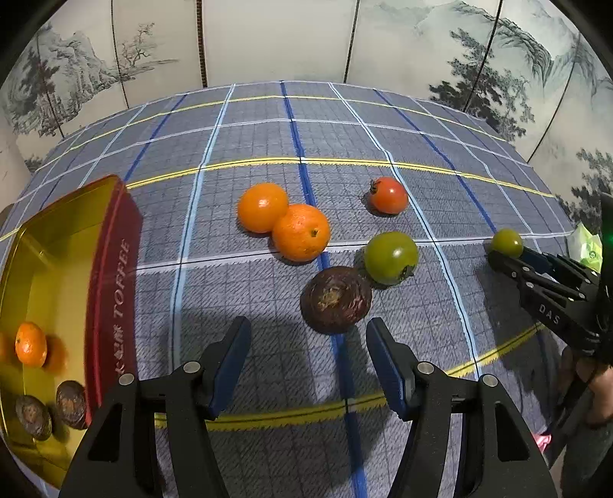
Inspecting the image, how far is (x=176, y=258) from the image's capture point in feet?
0.52

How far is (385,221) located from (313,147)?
12.4 cm

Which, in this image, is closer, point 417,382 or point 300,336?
point 417,382

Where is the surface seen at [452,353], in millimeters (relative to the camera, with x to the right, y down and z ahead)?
(103, 66, 134)

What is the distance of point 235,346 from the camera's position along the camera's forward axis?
0.299 feet

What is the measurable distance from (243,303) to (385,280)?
0.298 feet

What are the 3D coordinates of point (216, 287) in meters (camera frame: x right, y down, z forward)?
(-0.060, 0.019, 0.148)

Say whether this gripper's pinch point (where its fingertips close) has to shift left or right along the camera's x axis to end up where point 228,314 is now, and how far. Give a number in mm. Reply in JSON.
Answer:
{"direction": "left", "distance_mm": 49}

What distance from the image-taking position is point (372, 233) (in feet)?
0.60

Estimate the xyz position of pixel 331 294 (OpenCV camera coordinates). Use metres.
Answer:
(0.013, 0.019, 0.128)

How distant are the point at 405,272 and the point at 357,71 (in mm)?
840

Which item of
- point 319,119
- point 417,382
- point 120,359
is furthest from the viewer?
point 319,119

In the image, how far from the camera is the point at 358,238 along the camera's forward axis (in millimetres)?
179

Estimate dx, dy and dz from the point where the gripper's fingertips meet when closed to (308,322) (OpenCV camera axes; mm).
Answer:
(1, 4, 10)

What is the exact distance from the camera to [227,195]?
195mm

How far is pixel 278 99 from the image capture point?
332 millimetres

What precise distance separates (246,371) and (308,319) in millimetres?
49

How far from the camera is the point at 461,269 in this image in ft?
0.57

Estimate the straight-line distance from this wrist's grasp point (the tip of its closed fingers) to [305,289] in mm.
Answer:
27

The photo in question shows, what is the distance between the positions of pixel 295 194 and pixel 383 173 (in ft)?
0.34

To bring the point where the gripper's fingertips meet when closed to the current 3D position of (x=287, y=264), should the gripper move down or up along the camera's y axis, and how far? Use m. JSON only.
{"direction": "up", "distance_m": 0.031}

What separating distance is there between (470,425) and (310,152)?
10.27 inches

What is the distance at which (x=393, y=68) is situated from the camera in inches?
23.25

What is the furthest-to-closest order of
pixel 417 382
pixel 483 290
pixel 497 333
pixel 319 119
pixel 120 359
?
1. pixel 319 119
2. pixel 483 290
3. pixel 497 333
4. pixel 120 359
5. pixel 417 382

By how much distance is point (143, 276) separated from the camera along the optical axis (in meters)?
0.15

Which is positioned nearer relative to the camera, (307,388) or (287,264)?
(307,388)

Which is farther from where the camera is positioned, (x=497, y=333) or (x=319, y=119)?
(x=319, y=119)
